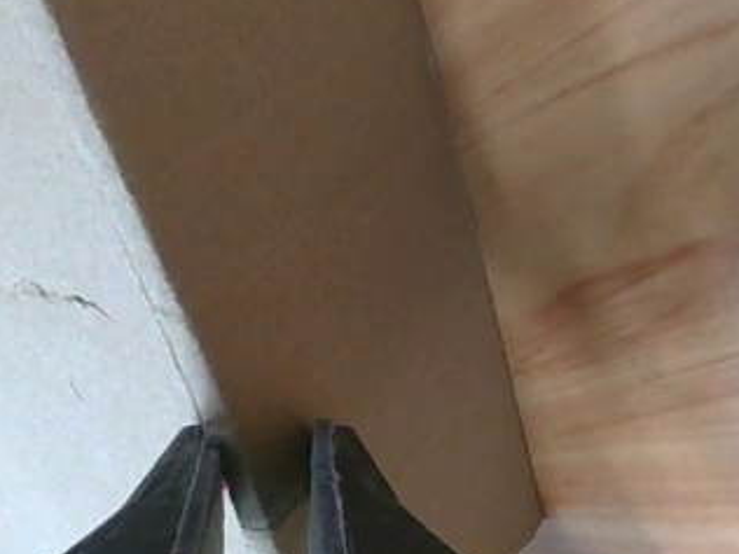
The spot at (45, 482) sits 8.4 in from the camera.
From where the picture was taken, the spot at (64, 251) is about 5.5 in away.
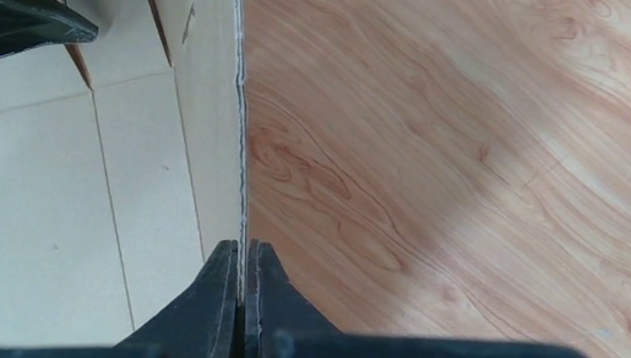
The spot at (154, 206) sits 13.2 in from the camera.
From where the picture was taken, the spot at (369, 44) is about 12.2 in away.
